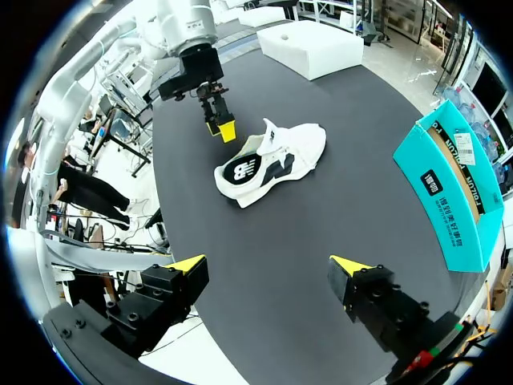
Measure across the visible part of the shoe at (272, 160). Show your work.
Real span ≈ 14.1 cm
Opposite edges: (248, 137), (292, 180)
Span in the image = √((292 − 248)² + (180 − 137)²) = 62 px
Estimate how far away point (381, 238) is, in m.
0.322
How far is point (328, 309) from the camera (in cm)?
30.6
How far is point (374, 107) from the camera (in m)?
0.416
